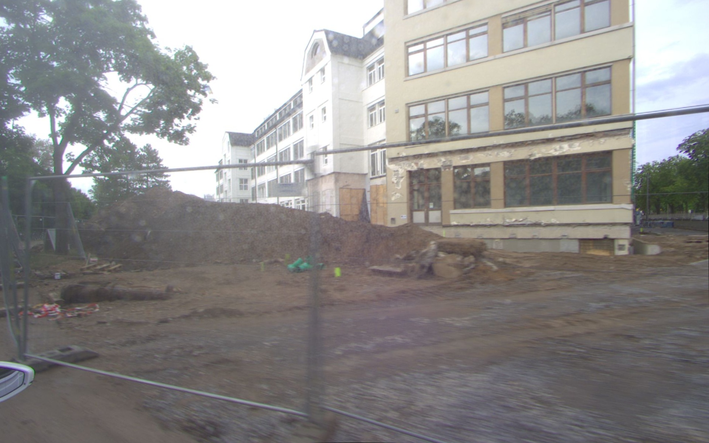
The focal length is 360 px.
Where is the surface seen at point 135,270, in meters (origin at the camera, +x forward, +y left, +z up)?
(11.69, 7.09, -1.30)

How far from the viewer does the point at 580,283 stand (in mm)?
8600

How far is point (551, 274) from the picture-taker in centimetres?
988

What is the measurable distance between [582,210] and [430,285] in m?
14.6

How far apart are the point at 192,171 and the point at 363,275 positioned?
6886 millimetres

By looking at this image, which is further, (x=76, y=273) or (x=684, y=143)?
(x=684, y=143)

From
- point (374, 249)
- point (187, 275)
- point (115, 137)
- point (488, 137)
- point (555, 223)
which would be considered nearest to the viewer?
point (488, 137)

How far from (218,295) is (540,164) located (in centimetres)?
1913

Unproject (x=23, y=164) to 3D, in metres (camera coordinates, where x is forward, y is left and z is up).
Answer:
(51.53, 47.19, 8.72)

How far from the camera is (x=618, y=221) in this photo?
17.9 meters

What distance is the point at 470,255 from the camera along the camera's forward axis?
9760 millimetres

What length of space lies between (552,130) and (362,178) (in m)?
35.4

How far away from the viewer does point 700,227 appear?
38.1 meters

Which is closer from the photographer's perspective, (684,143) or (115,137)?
(115,137)

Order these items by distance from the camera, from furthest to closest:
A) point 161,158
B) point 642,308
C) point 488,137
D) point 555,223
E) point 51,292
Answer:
point 161,158 > point 555,223 > point 51,292 > point 642,308 > point 488,137

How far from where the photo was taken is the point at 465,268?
30.8 ft

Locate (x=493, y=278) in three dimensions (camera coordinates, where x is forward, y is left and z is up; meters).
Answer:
(9.18, -3.50, -1.21)

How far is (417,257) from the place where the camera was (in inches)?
363

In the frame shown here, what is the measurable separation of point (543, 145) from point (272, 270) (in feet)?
53.5

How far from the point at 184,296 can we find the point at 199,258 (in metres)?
5.45

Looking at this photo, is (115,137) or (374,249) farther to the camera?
(115,137)

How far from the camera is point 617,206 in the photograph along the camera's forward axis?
17870mm

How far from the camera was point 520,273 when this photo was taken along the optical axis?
10523 millimetres
